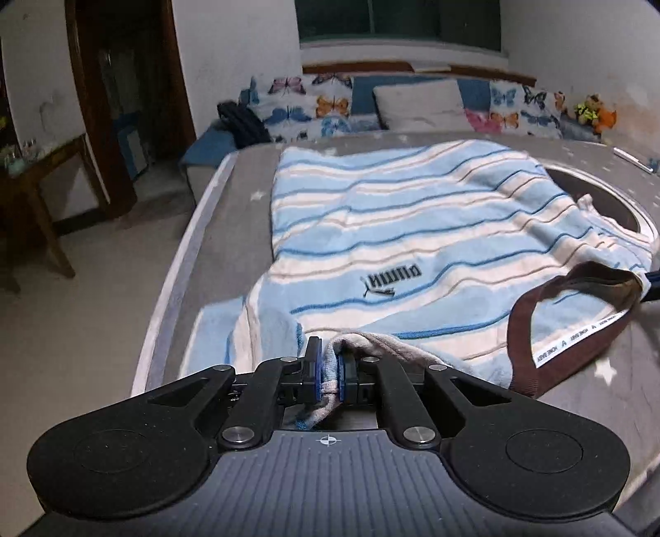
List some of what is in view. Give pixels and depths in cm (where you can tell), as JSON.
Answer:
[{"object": "pen", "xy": [631, 159]}, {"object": "grey star-patterned table", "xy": [215, 231], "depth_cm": 34.9}, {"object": "doorway", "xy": [124, 91], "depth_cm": 269.0}, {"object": "brown neckband", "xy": [532, 326]}, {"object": "wooden side table", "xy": [37, 174]}]

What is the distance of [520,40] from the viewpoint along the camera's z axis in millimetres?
1855

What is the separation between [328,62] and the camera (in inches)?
71.83

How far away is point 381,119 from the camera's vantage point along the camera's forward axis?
174.4cm

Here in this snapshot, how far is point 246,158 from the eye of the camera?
55.4cm

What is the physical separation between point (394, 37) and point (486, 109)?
110.2cm

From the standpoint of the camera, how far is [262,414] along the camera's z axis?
0.07m

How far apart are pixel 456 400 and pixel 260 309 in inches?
5.87

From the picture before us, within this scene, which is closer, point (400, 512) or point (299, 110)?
point (400, 512)

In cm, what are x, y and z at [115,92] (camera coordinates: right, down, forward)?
(-258.8, -220.3, 262.1)

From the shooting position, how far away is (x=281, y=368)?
0.335ft

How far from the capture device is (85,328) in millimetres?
1176

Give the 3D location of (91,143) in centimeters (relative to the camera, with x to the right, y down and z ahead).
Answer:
(-175.5, -96.0, 165.0)

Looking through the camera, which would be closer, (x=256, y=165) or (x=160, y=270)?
(x=256, y=165)

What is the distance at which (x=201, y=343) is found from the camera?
18.0cm

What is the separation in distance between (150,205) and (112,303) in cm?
111.3

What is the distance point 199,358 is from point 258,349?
0.04 meters

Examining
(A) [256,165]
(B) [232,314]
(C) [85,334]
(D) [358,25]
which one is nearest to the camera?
(B) [232,314]
